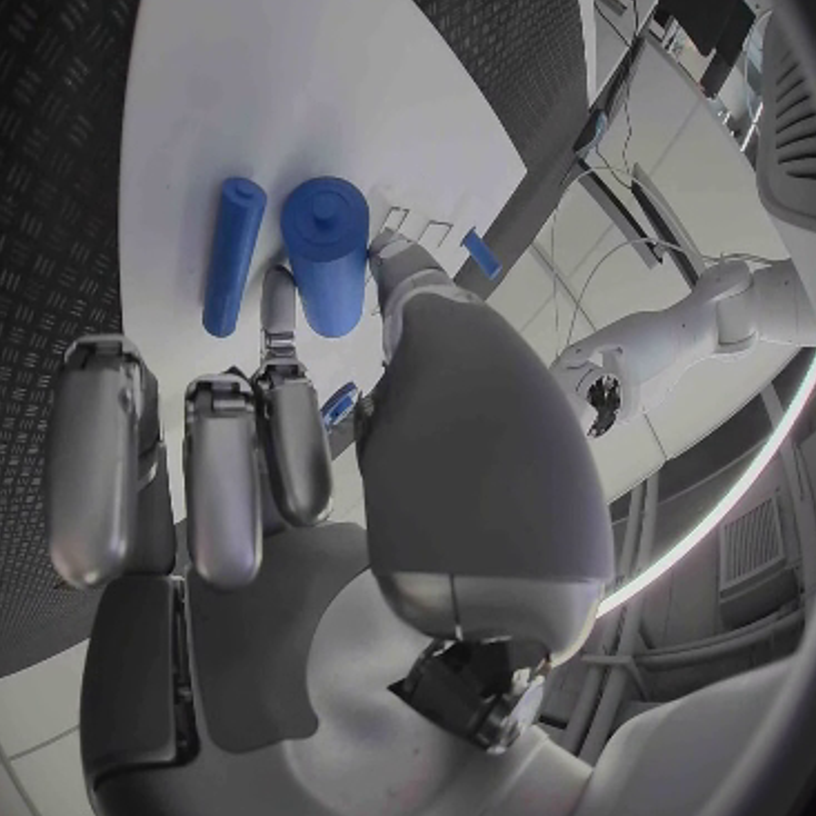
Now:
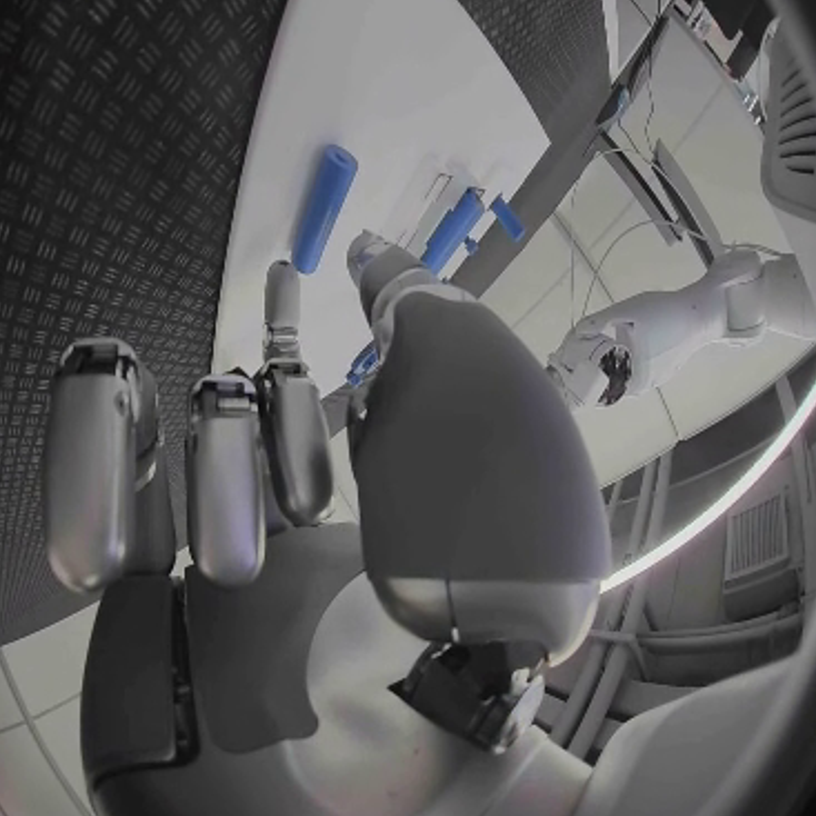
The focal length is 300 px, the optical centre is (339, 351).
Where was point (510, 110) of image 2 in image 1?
[481, 133]
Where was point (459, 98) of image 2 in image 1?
[416, 117]
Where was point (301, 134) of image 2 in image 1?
[198, 168]
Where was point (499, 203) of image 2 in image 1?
[472, 238]
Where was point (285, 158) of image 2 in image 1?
[182, 200]
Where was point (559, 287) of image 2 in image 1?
[539, 318]
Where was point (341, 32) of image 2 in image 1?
[238, 31]
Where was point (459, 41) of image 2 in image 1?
[411, 44]
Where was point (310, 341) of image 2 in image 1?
hidden
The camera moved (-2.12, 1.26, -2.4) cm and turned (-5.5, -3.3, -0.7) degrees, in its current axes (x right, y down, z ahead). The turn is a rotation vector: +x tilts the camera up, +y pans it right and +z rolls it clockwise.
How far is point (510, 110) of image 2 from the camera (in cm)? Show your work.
Same point in image 1: (481, 133)
Lens distortion: too large to triangulate
Estimated depth ≈ 17.1 cm
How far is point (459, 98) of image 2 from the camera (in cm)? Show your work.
Same point in image 1: (416, 117)
Lens distortion: too large to triangulate
Estimated depth ≈ 13.1 cm
